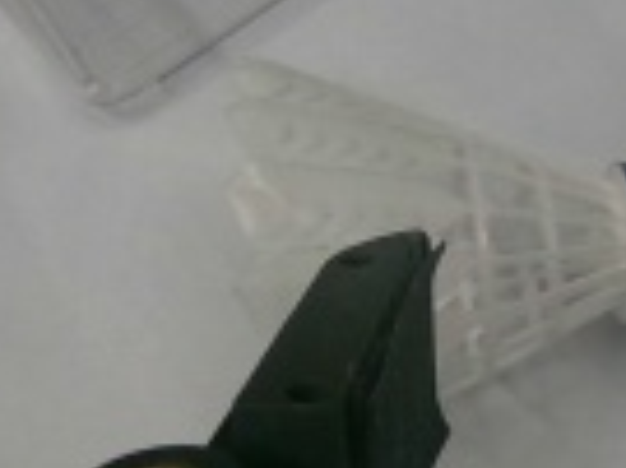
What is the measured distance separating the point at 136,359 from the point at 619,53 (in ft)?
0.356

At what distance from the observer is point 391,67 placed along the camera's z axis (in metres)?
0.211

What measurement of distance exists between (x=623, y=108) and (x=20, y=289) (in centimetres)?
12.2

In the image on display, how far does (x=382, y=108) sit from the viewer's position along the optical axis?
0.497 feet

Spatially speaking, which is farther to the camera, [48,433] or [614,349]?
[48,433]

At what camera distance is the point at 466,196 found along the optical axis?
0.465 feet

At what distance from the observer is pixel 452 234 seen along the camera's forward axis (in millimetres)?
140

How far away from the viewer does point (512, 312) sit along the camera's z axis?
14.3cm

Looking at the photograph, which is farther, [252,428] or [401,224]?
[401,224]

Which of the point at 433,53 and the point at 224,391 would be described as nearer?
the point at 224,391

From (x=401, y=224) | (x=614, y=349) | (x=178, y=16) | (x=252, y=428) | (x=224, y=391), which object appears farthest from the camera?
(x=178, y=16)

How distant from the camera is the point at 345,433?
0.073m

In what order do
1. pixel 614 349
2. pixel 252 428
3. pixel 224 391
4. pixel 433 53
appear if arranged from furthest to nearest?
1. pixel 433 53
2. pixel 224 391
3. pixel 614 349
4. pixel 252 428

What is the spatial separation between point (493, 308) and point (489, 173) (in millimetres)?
20

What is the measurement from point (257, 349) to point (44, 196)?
0.063 metres

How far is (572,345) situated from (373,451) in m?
0.099

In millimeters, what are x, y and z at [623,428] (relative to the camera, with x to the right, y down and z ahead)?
(50, 31, 156)

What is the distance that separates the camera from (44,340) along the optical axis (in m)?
0.207

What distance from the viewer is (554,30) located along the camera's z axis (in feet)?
0.661

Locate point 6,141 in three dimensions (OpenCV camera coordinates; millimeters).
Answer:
(-62, -19, 237)

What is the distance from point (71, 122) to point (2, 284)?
1.52 inches

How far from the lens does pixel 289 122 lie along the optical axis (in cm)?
14.3

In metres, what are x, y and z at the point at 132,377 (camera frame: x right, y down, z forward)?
(-0.031, 0.026, 0.196)
